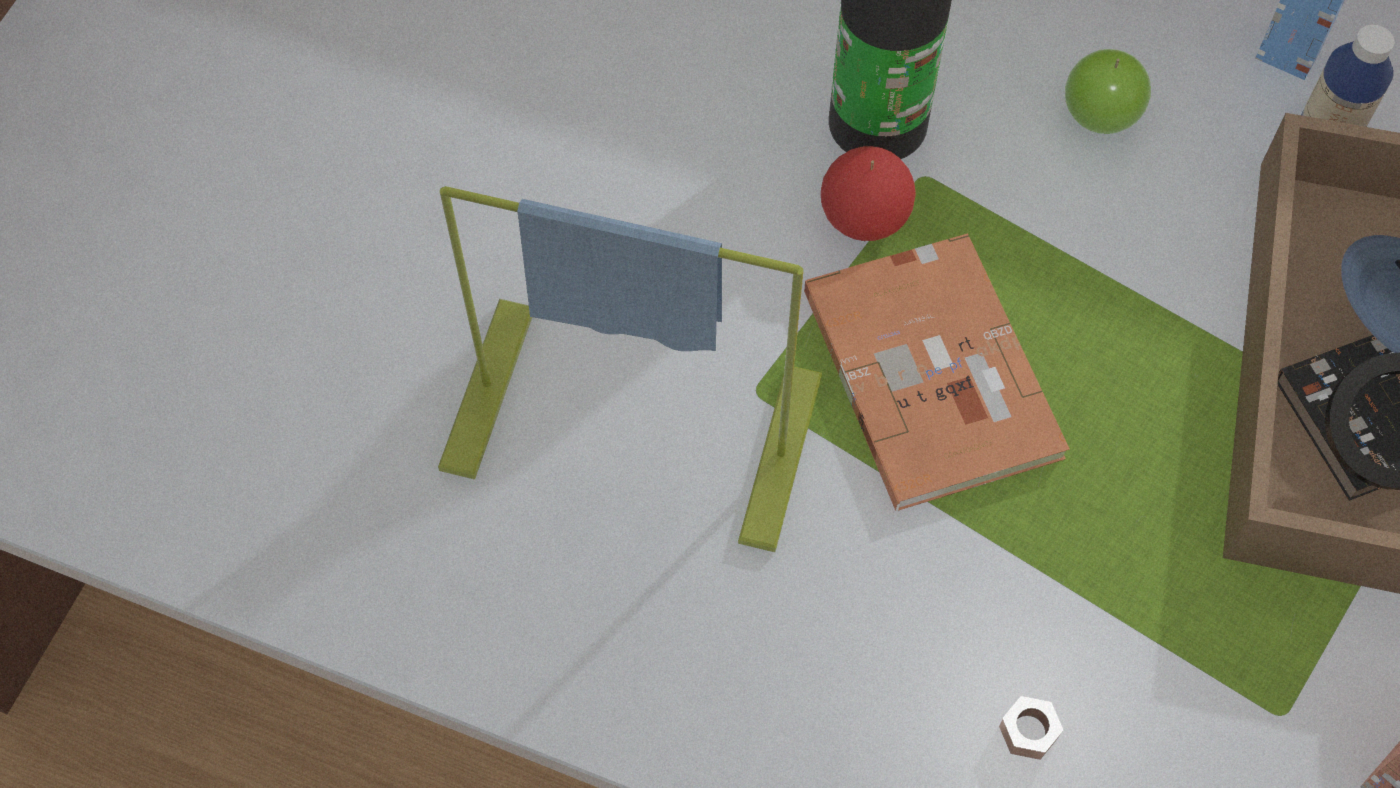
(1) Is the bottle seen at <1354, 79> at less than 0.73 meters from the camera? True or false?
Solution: false
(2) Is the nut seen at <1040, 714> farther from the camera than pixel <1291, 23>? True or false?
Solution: false
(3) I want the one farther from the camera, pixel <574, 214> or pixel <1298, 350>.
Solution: pixel <1298, 350>
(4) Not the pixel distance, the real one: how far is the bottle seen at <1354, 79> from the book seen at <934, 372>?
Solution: roughly 0.43 meters
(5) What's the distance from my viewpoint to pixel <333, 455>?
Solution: roughly 1.45 meters
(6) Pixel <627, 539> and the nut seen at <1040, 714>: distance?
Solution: roughly 0.34 meters
